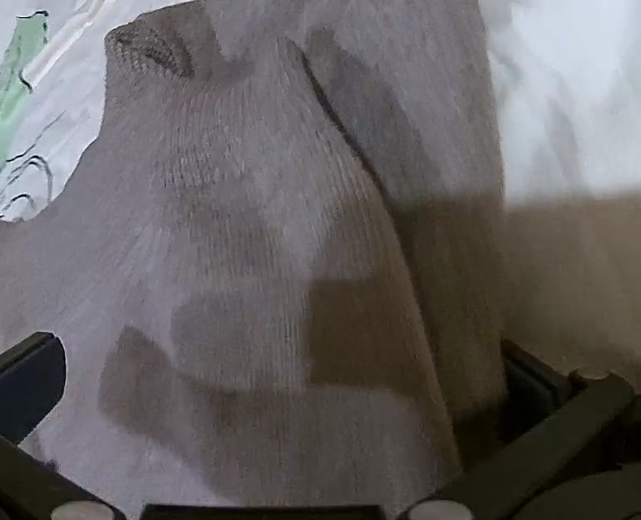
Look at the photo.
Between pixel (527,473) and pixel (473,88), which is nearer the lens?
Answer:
pixel (527,473)
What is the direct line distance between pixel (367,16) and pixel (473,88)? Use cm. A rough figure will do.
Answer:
4
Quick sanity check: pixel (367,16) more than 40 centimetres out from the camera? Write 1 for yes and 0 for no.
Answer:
0
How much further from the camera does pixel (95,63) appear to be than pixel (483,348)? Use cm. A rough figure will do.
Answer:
24
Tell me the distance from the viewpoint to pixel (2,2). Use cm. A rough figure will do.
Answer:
62
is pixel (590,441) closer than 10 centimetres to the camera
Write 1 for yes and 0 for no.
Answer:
1
